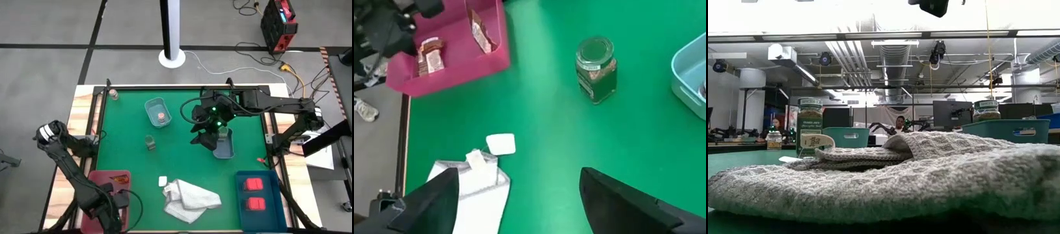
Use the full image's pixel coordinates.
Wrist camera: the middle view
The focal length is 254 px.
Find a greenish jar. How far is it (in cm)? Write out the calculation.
Pixel: (597, 70)
Edge pixels: (576, 71), (616, 69)
Size in pixels = √((616 - 576)² + (71 - 69)²) = 40 px
Actual size ≈ 5.1 cm
Distance from the camera = focal length · actual size / size in pixels = 254 · 5.1 / 40 = 32.4 cm
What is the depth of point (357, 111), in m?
1.888
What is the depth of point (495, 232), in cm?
39.2
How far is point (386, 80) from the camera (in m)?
0.502
